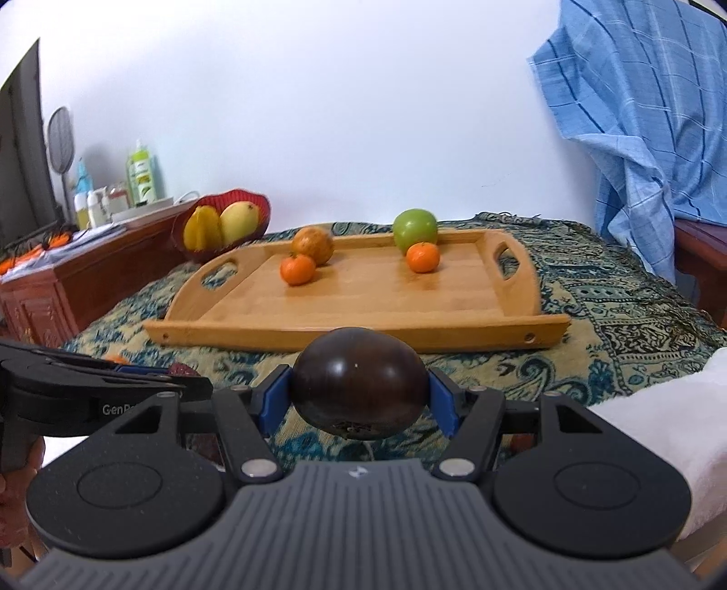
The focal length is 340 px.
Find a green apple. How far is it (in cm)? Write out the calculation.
Pixel: (415, 226)
Endpoints: (394, 236), (436, 221)
Size in pixels = √((436 − 394)² + (236 − 221)²) = 45 px
True size ≈ 5.5 cm
Distance = focal length × true size / size in pixels = 340 × 5.5 / 45 = 41.6 cm
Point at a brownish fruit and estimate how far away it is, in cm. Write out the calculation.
Pixel: (311, 240)
Endpoints: (296, 232), (332, 253)
Size in pixels = √((332 − 296)² + (253 − 232)²) = 42 px
True size ≈ 5.2 cm
Distance = focal length × true size / size in pixels = 340 × 5.2 / 42 = 42.1 cm
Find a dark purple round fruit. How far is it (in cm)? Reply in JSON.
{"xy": [359, 384], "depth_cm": 11.2}
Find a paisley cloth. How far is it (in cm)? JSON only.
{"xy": [634, 335], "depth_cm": 21.9}
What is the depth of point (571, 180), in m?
0.67
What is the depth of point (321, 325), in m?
0.26
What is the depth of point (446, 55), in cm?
61.7
